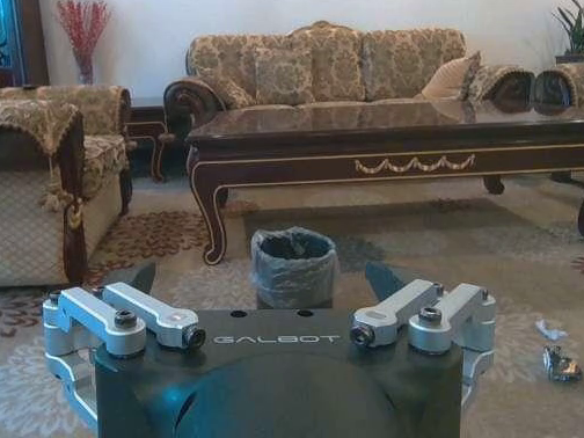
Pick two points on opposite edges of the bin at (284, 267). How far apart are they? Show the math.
Physical size ≈ 22.7 cm
Edge pixels: (252, 267), (337, 267)
Size in the image = 337 - 252 = 85 px
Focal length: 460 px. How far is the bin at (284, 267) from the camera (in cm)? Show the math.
Depth = focal length × physical size / size in the image = 460 × 22.7 / 85 = 122.8 cm
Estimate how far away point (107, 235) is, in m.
2.127
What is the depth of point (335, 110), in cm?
228.3
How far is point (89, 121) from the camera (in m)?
2.162
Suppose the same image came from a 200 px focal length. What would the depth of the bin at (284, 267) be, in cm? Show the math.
Depth = focal length × physical size / size in the image = 200 × 22.7 / 85 = 53.4 cm
